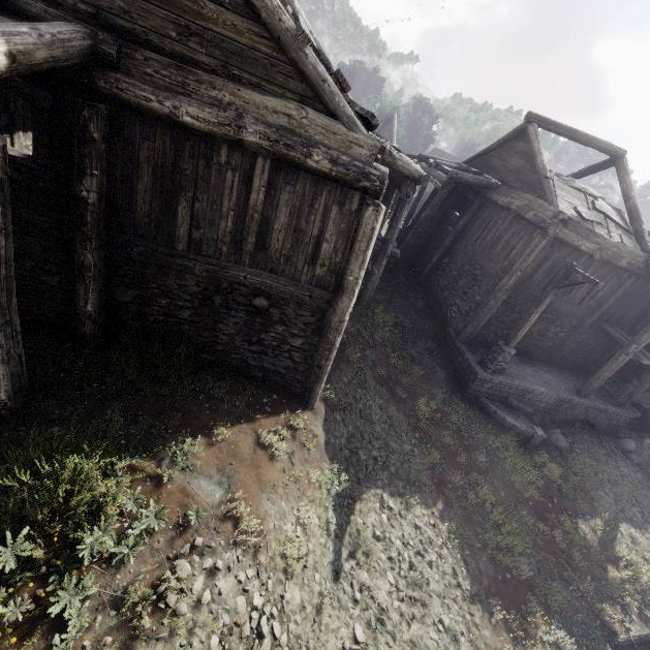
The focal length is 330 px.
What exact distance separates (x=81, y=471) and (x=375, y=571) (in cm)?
643

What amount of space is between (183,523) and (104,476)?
1.41m

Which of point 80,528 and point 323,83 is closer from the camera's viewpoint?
point 80,528

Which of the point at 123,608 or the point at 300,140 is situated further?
the point at 300,140

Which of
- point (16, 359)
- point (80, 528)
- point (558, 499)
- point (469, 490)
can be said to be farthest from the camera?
point (558, 499)

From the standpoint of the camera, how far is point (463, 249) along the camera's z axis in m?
16.1

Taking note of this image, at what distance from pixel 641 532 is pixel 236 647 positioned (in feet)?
48.4

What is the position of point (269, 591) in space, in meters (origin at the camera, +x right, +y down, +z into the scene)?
(-0.87, 4.17, 5.18)

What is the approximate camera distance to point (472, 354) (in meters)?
14.0

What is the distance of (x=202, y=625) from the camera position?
13.8 feet

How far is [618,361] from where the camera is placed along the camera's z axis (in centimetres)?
1327

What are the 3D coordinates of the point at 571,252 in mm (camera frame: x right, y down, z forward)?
(9580, -2814, 12787)

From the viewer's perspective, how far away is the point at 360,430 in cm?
981

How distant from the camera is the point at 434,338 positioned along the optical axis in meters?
15.3

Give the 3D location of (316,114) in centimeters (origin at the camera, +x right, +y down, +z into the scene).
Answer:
(-13, -339, 531)

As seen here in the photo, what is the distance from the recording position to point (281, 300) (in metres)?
6.93

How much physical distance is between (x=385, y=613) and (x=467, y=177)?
1625cm

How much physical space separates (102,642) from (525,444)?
1339cm

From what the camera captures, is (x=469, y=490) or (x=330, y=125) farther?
(x=469, y=490)

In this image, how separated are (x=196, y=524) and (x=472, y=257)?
1492cm

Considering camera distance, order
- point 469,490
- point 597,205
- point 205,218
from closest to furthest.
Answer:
point 205,218, point 469,490, point 597,205

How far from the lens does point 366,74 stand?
45913 mm

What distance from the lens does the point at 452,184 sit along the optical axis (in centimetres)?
1557
